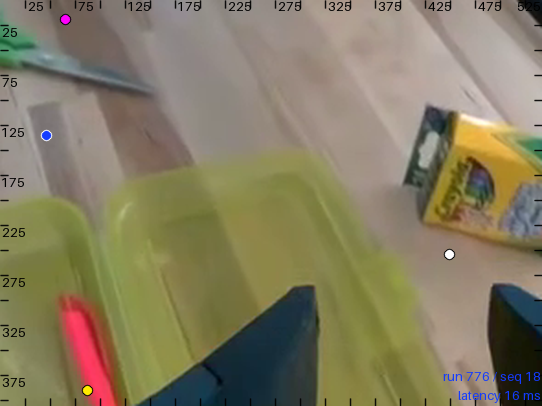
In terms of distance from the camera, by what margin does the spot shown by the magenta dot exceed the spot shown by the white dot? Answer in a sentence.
Relative to the spot shown by the white dot, the spot shown by the magenta dot is further back by 11.2 cm.
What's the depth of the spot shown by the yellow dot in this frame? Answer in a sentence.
The spot shown by the yellow dot appears at a camera distance of 31.6 cm.
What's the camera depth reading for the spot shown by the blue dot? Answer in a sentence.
The range from the camera to the spot shown by the blue dot is 41.2 cm.
